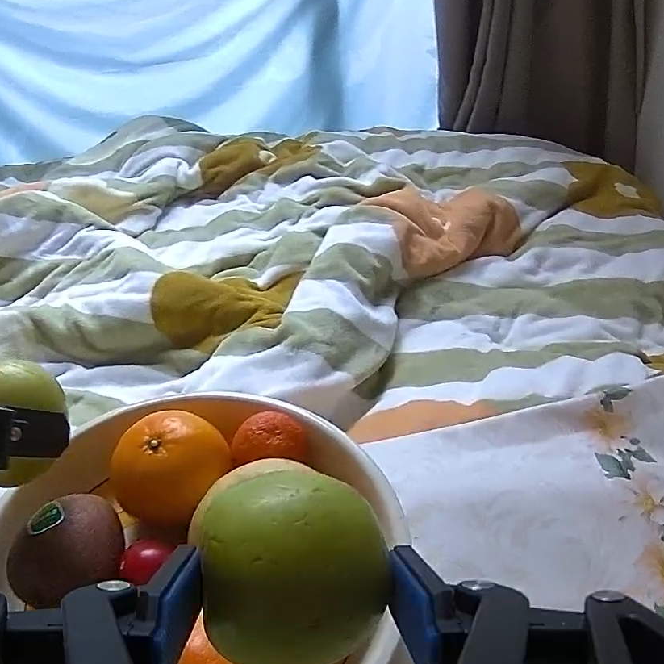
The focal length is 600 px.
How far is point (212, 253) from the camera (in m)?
0.822
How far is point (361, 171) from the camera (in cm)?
92.6
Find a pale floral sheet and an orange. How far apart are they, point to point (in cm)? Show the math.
Pale floral sheet: pixel (643, 489), depth ≈ 28.0 cm
Orange: pixel (168, 460), depth ≈ 26.0 cm
Offset across the image ≈ 24.2 cm
Depth offset = 28.0 − 26.0 = 2.0 cm
Straight-line distance = √(offset across the image² + depth offset²) = √(24.2² + 2.0²) = 24.3 cm
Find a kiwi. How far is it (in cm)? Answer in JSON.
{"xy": [69, 547], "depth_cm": 23.8}
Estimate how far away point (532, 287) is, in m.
0.718
